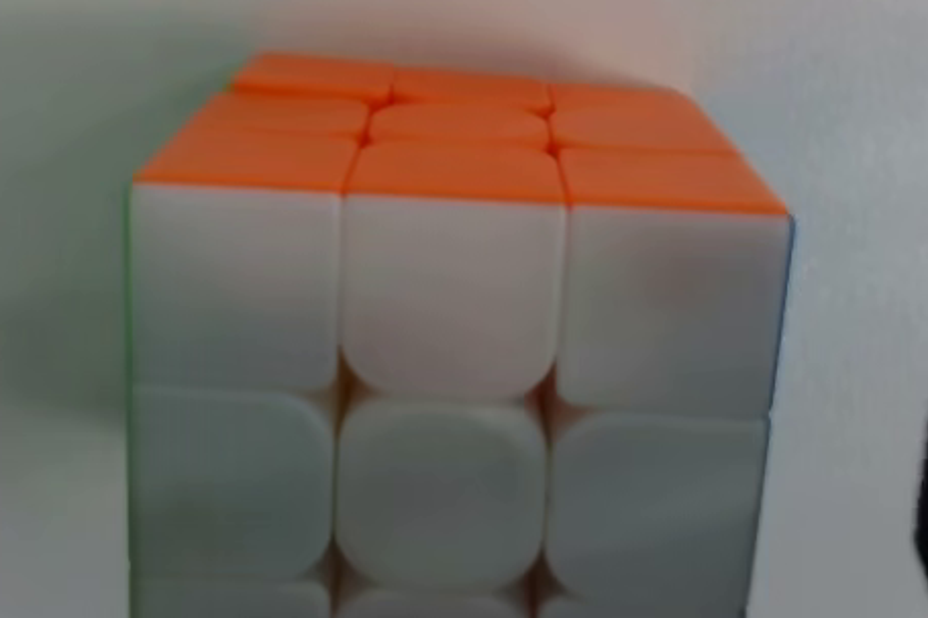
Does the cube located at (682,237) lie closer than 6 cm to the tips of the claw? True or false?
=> True
